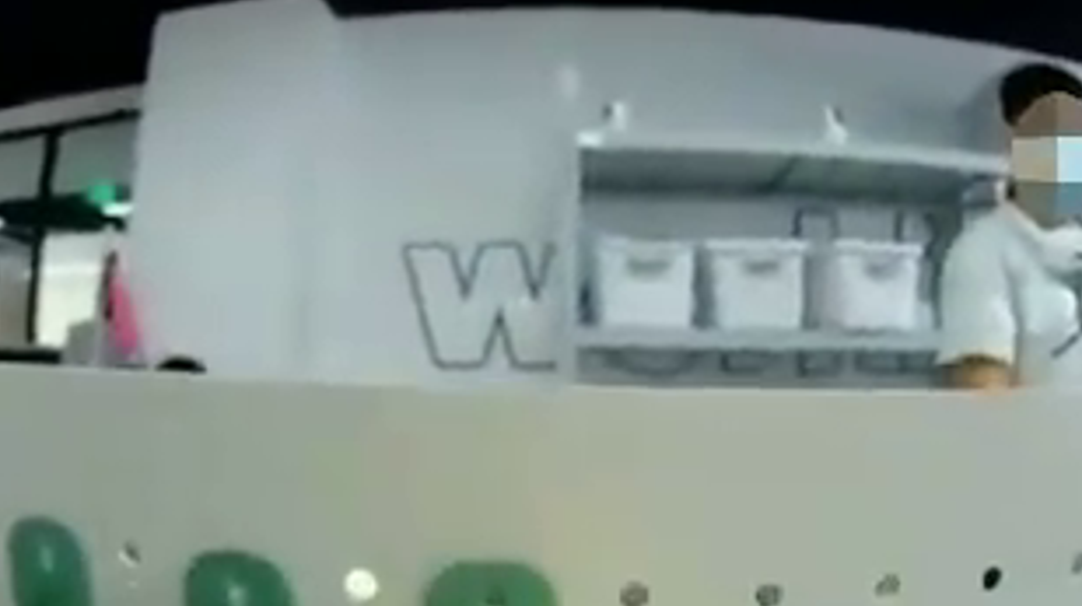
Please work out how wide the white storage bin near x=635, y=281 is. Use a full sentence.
From the image, the width of the white storage bin near x=635, y=281 is estimated at 11.3 inches.
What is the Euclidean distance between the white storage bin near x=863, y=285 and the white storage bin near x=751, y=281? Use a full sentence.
The distance separating the white storage bin near x=863, y=285 and the white storage bin near x=751, y=281 is roughly 12.9 inches.
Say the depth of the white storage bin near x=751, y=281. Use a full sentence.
The range from the camera to the white storage bin near x=751, y=281 is 78.4 inches.
